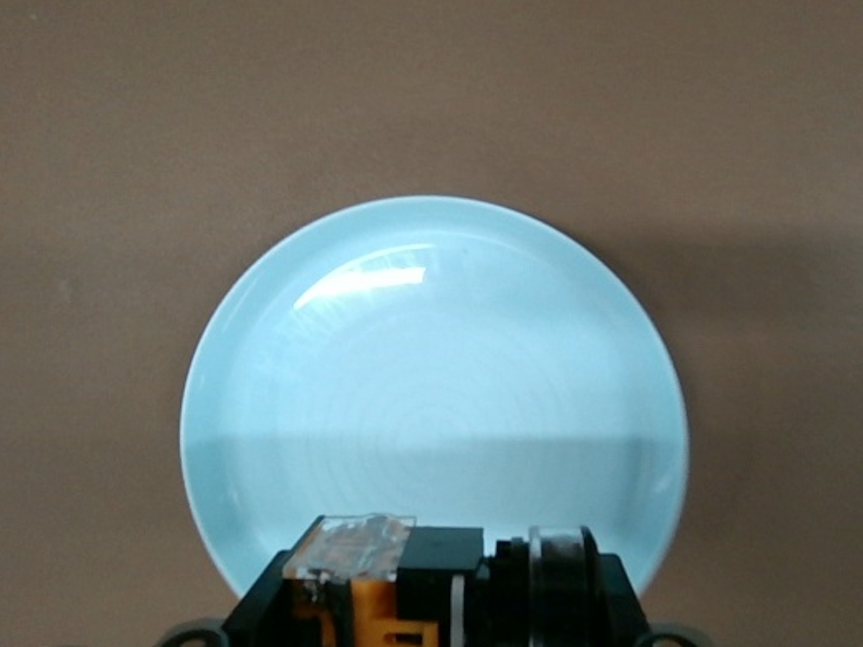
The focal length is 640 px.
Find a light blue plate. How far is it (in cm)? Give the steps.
Pixel: (433, 358)
Edge pixels: (183, 396), (678, 392)
Apparent span = √((678 - 183)² + (396 - 392)²) = 495 px
True span ≈ 18.0 cm
Depth = focal length × true span / apparent span = 640 × 18.0 / 495 = 23.3 cm
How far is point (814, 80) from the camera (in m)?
0.225
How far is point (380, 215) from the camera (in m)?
0.226
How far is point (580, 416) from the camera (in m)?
0.238
